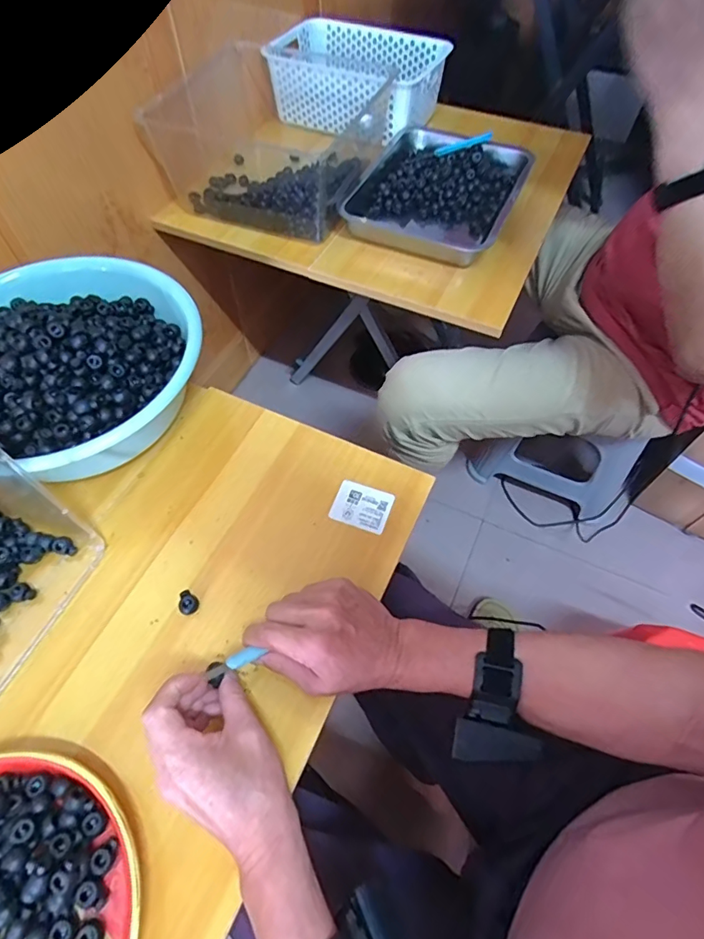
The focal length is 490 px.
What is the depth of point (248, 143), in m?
0.74
